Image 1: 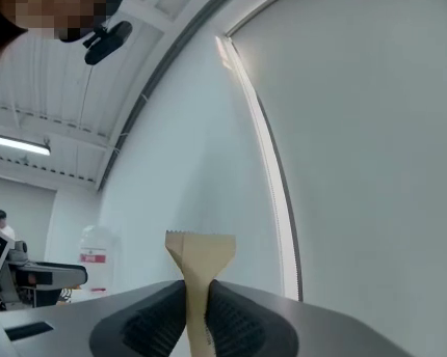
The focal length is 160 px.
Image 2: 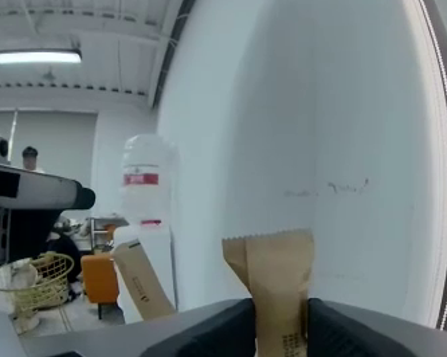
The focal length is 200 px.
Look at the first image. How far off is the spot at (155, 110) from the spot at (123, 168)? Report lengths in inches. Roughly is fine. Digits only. 31
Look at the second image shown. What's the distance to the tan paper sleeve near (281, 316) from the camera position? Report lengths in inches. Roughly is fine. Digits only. 4
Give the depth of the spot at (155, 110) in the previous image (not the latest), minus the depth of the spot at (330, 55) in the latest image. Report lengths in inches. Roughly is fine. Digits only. 41
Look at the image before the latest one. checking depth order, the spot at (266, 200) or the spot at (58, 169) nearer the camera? spot at (266, 200)
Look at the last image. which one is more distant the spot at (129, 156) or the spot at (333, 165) spot at (129, 156)
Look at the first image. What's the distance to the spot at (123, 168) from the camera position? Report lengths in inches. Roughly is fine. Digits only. 62
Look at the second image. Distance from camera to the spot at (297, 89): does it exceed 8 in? yes
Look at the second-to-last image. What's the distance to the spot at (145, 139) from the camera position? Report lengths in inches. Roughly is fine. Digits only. 47
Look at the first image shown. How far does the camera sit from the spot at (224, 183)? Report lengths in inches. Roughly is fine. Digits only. 16
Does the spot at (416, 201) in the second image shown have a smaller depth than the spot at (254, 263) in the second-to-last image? yes
